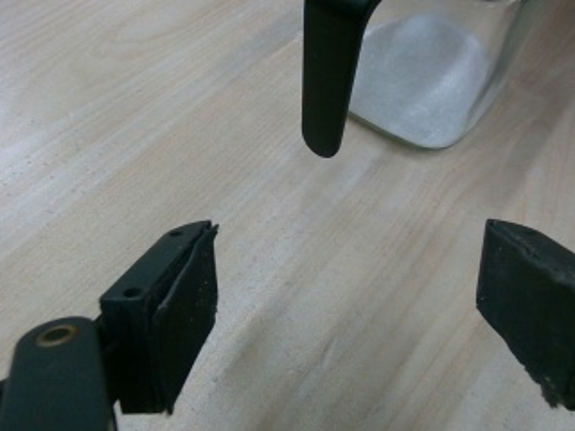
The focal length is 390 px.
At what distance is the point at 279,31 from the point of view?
0.206 meters

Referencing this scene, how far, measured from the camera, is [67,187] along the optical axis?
162 millimetres

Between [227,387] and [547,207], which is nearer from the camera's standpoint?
[227,387]

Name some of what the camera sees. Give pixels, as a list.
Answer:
- glass jar [426, 81]

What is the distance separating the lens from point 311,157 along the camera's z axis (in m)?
0.163

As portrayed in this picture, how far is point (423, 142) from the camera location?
16.1cm

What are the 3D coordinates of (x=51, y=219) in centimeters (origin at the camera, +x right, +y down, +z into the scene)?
(-8.9, 0.2, 15.5)

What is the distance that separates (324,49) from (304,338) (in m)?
0.088

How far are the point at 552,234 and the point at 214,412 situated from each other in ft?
0.435

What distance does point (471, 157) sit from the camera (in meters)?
0.158

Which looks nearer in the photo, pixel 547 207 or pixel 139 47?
pixel 547 207

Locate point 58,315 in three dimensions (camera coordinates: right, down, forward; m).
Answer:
(-0.076, 0.033, 0.135)

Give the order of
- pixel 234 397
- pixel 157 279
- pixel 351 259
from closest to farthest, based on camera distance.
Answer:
pixel 157 279 < pixel 234 397 < pixel 351 259

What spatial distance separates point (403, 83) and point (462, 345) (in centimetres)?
12.1

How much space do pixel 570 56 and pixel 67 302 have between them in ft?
0.815

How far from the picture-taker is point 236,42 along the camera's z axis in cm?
20.4

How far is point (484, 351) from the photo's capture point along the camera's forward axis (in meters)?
0.119

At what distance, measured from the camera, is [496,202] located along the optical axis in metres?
0.146
